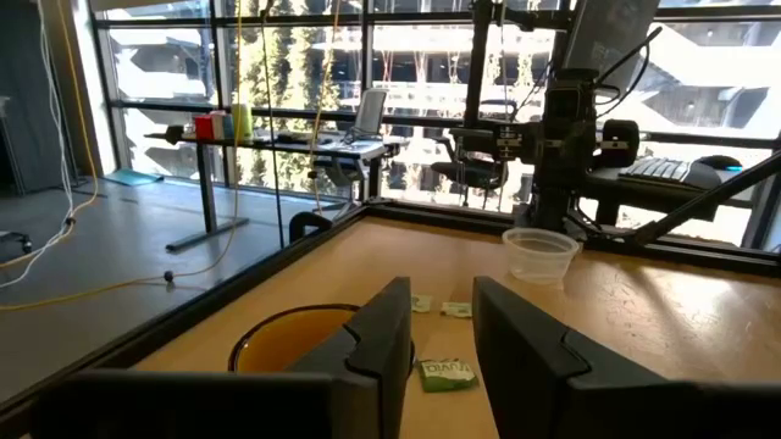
**Question:** Hey, is the pale green packet at pixel x=448, y=376 within 0.2 m of your fingertips right now? Reply YES or NO.
**Answer:** NO

